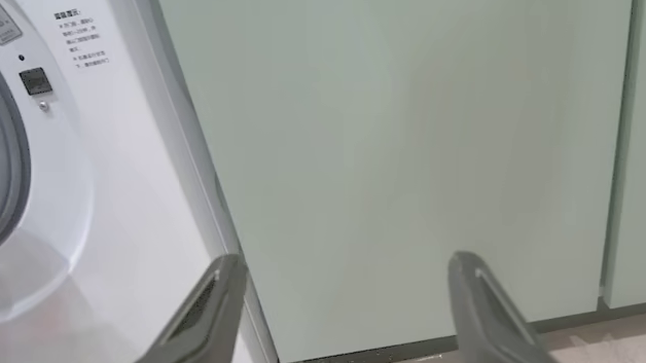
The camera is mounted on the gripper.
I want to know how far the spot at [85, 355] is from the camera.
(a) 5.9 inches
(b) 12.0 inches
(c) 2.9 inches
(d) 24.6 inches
d
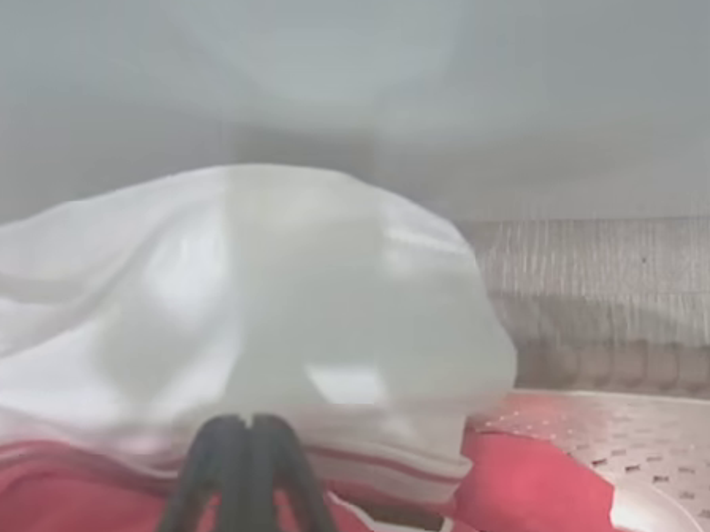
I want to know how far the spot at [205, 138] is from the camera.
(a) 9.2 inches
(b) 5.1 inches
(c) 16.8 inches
a
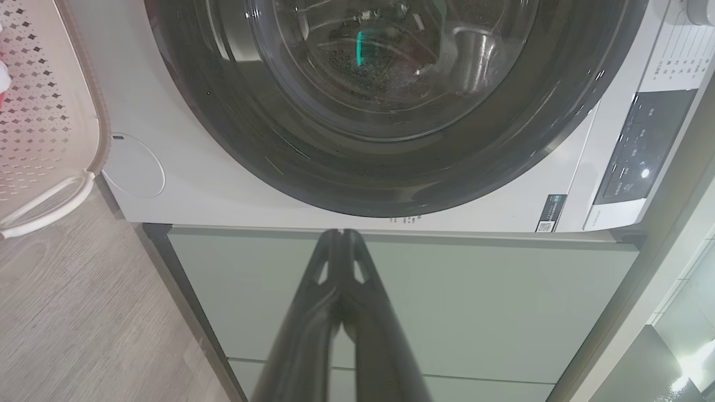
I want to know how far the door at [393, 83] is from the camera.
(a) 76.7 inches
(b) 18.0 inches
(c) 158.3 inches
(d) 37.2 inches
b
